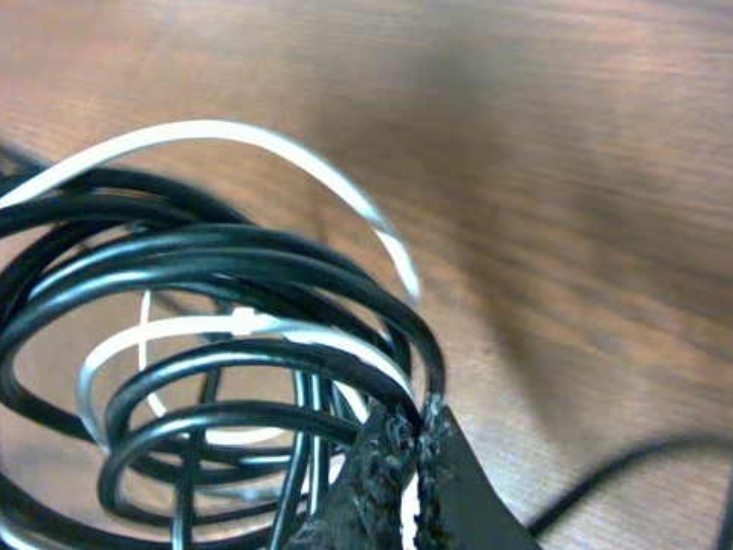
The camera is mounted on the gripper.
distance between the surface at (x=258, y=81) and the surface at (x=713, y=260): 33.6 cm.
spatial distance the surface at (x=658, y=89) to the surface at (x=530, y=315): 14.5 cm.
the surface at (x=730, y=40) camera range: 25.2 cm.
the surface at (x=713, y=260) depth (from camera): 22.5 cm.
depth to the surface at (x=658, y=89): 26.1 cm.
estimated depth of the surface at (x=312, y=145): 35.1 cm.
